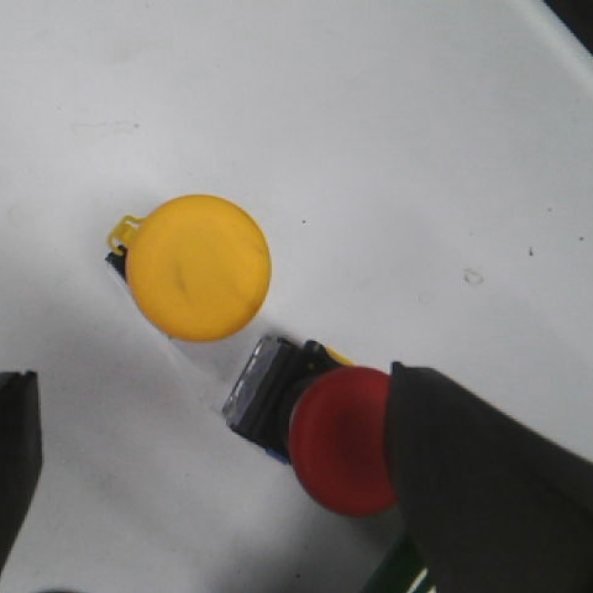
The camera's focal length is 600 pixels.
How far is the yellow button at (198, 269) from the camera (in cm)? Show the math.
Real span ≈ 3.9 cm
Edge pixels: (198, 195), (198, 340)
Apparent span = 340 − 195 = 145 px
Depth = focal length × real span / apparent span = 600 × 3.9 / 145 = 16.1 cm
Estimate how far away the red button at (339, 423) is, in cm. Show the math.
Real span ≈ 3.8 cm
Edge pixels: (336, 370), (345, 513)
Apparent span = √((345 − 336)² + (513 − 370)²) = 143 px
Depth = focal length × real span / apparent span = 600 × 3.8 / 143 = 15.9 cm
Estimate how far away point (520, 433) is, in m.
0.086
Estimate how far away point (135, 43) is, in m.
0.233
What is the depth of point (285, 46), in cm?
24.7
